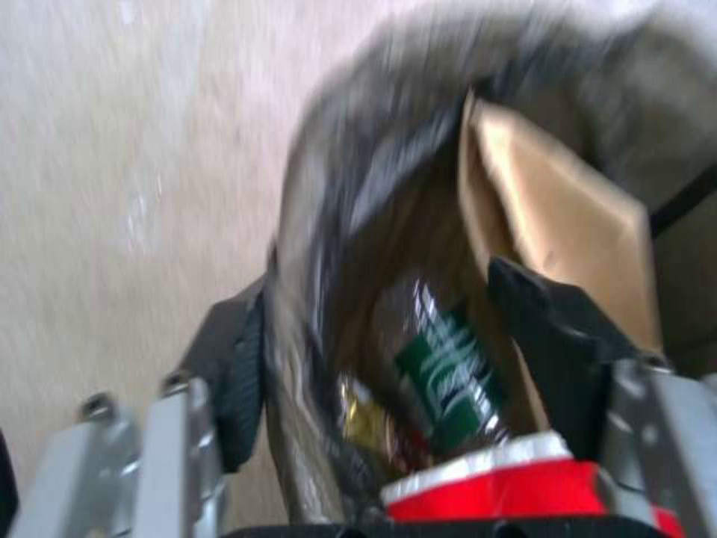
Seen from the camera, pixel x=107, y=147 lies at a depth of 41.0 centimetres.
Looking through the camera, pixel x=116, y=172 is about 40.1 centimetres away.
Of pixel x=35, y=378 and pixel x=269, y=158, the one farther from the camera is pixel x=269, y=158.
